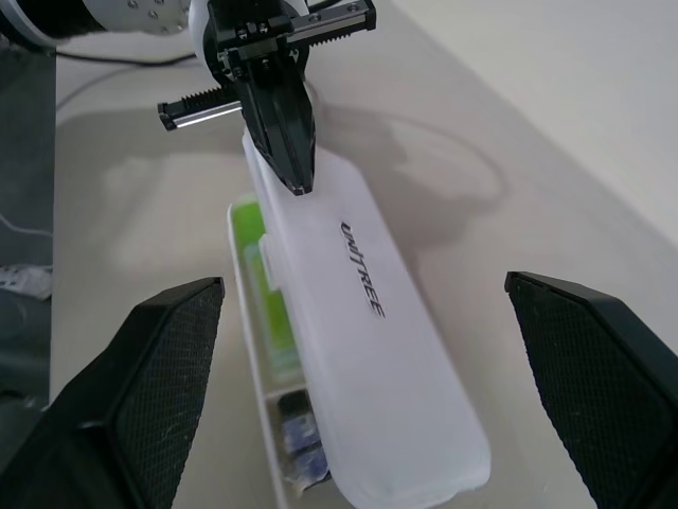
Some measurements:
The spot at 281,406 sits 201 mm from the camera.
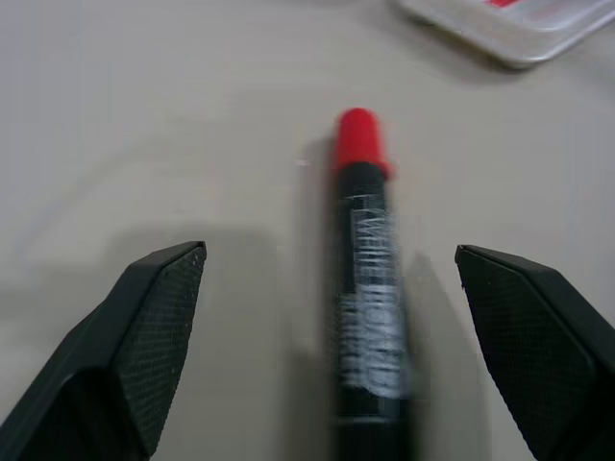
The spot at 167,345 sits 74 mm from the camera.
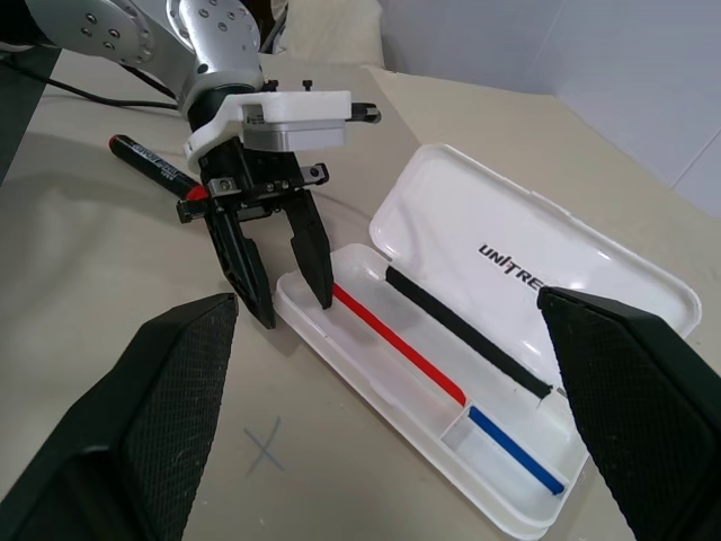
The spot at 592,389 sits 81 mm from the camera.
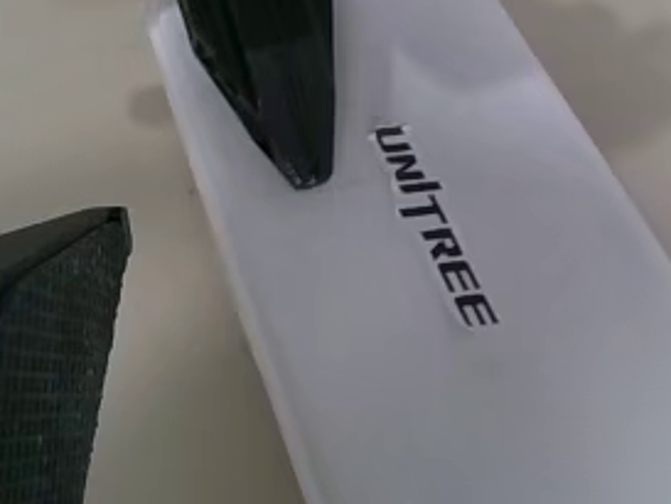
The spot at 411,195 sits 196 mm from the camera.
